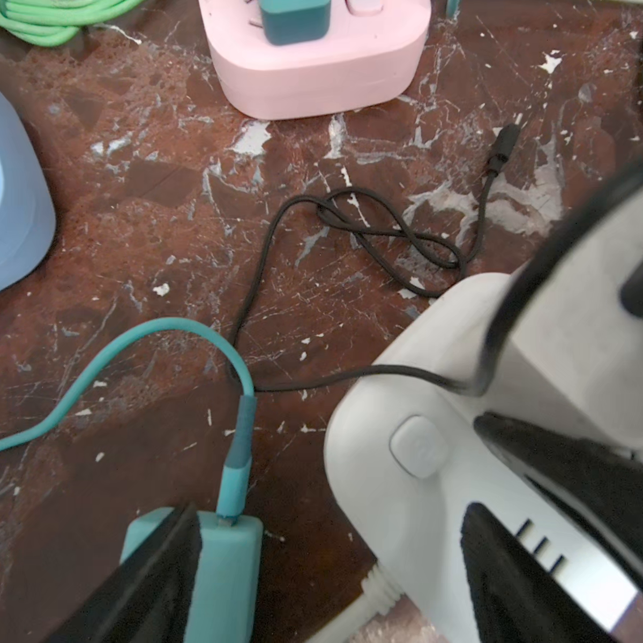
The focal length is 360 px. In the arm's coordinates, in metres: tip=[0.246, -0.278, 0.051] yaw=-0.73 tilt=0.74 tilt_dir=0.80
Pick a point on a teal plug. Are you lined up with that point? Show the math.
Teal plug: pixel (227, 568)
Spot straight below the gripper: (323, 497)
Gap right in the picture ≈ -0.030 m
Gap up in the picture ≈ -0.013 m
Picture right, in the arm's axes = (cos(yaw), sin(yaw)) = (cos(-0.73), sin(-0.73)) = (0.745, -0.667)
Picture up, in the arm's axes = (-sin(yaw), cos(yaw)) = (0.667, 0.745)
Move = gap right · picture right + gap up · picture up = -0.030 · (0.745, -0.667) + (-0.013) · (0.667, 0.745) = (-0.031, 0.010) m
New position = tip + move = (0.246, -0.278) + (-0.031, 0.010) = (0.215, -0.268) m
Length of the move = √((-0.031)² + 0.010²) = 0.033 m
Lined up (within 0.02 m)? 0.033 ≥ 0.02, so no
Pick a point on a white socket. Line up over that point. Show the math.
White socket: pixel (403, 501)
Spot straight below the gripper: (323, 497)
Gap right in the picture ≈ 0.024 m
Gap up in the picture ≈ 0.004 m
Picture right, in the arm's axes = (cos(yaw), sin(yaw)) = (cos(-0.73), sin(-0.73)) = (0.745, -0.667)
Picture up, in the arm's axes = (-sin(yaw), cos(yaw)) = (0.667, 0.745)
Move = gap right · picture right + gap up · picture up = 0.024 · (0.745, -0.667) + 0.004 · (0.667, 0.745) = (0.021, -0.013) m
New position = tip + move = (0.246, -0.278) + (0.021, -0.013) = (0.267, -0.291) m
Length of the move = √(0.021² + (-0.013)²) = 0.025 m
Lined up before the move (within 0.02 m)? 0.025 ≥ 0.02, so no
